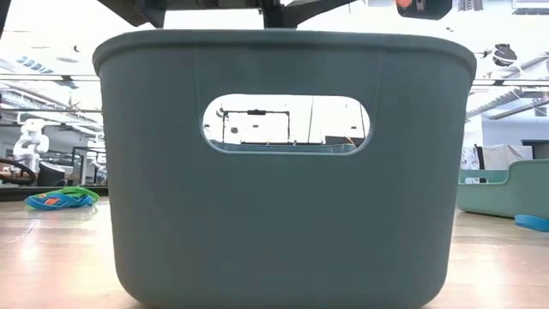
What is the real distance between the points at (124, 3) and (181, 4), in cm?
6.5
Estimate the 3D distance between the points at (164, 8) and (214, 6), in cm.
6.4
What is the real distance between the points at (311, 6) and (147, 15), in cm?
16.1
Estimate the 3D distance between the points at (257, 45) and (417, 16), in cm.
21.3
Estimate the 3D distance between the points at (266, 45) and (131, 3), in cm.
14.3
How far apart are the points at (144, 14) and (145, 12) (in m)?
0.002
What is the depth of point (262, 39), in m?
0.280
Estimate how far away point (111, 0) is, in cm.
28.6
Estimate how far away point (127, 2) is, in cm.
29.3
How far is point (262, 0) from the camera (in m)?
0.269
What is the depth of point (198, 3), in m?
0.278
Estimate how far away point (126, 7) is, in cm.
29.9
